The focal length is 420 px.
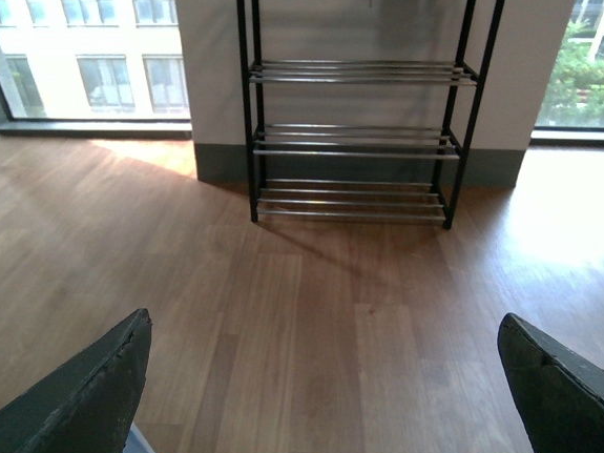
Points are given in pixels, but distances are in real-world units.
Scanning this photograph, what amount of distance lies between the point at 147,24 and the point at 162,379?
1270mm

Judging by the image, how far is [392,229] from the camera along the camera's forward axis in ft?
3.495

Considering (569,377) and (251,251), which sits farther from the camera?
(251,251)

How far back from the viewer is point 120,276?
2.941 ft

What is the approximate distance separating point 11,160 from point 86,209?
0.549 meters

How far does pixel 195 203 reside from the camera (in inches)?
46.17

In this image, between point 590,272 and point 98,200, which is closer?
point 590,272

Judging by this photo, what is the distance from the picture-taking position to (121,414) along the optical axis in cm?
8.3

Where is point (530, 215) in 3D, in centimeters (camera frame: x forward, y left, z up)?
(113.0, -61.3, 2.8)

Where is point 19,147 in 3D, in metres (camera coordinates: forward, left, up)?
(1.522, 1.055, 0.295)

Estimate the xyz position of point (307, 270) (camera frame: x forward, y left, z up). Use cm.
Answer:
(92.0, -1.1, -9.7)

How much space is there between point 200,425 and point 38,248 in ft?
2.143

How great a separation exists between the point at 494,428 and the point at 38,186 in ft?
4.394

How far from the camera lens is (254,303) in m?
0.832

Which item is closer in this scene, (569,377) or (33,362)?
(569,377)

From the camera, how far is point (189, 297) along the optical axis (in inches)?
33.13

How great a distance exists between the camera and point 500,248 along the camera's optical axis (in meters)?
0.999

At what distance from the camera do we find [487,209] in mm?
1157

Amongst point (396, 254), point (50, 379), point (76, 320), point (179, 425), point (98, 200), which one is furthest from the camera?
point (98, 200)

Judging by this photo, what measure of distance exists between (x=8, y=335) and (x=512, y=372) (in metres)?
0.901

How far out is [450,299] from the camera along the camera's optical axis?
84.5 centimetres

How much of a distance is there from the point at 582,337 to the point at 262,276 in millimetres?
617

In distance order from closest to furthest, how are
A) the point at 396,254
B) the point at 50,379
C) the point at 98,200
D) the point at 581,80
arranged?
the point at 50,379 < the point at 396,254 < the point at 98,200 < the point at 581,80
